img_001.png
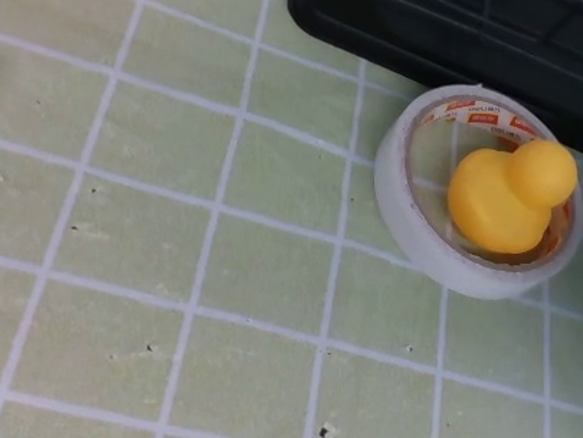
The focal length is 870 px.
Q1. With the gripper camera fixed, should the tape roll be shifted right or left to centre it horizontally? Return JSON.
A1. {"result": "left"}

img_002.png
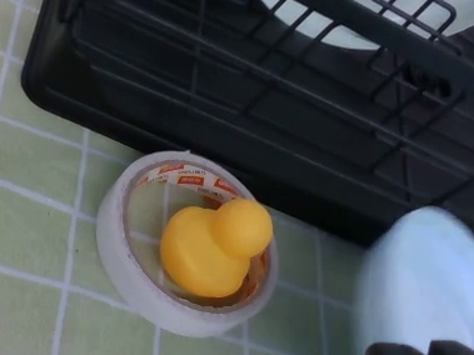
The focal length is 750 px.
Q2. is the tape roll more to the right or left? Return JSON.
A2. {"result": "left"}

